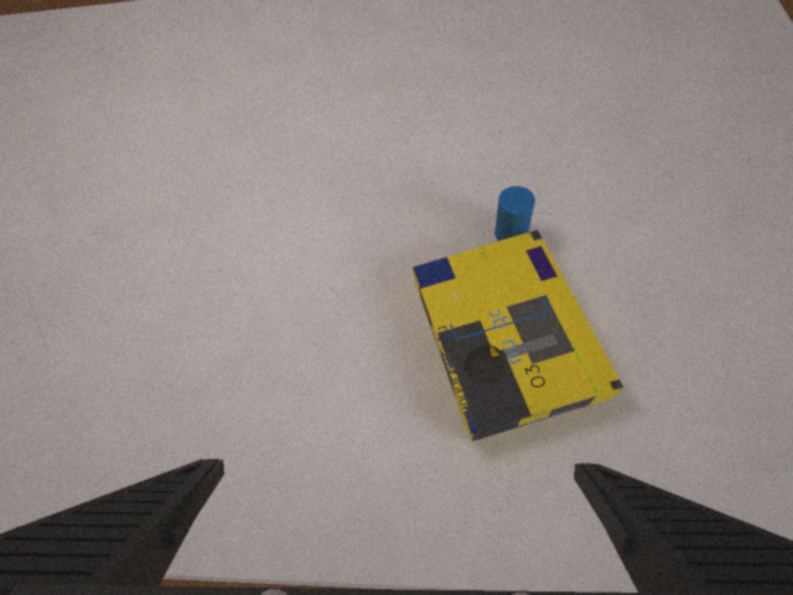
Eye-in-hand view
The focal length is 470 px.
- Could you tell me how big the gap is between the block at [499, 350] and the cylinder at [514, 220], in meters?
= 0.005
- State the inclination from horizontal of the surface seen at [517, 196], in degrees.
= 0
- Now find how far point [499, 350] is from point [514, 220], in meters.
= 0.096
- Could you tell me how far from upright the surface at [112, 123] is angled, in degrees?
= 90
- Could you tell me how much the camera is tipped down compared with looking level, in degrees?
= 60
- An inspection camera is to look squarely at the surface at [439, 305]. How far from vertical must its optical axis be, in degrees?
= 0
